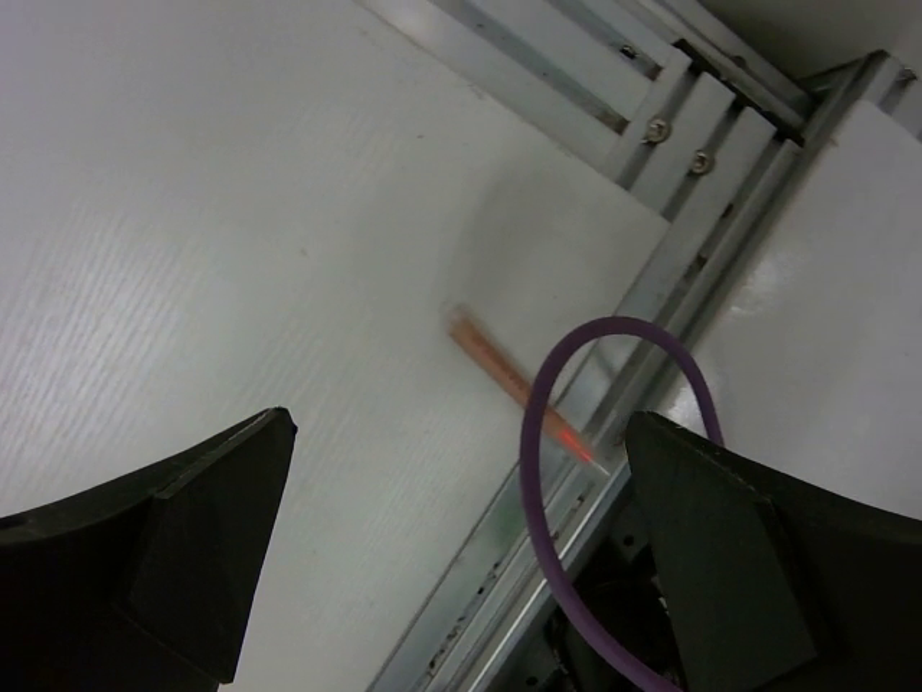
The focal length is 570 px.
Input: Sweeping a sheet leftward across the whole view, which ends up covered last: the metal rail located at (677,276) or the red-orange pen located at (504,375)?
Output: the red-orange pen
Input: In 'from the camera, the metal rail located at (677,276) is on the ___ of the red-orange pen located at (504,375)', which option is incorrect, right or left?
Output: left
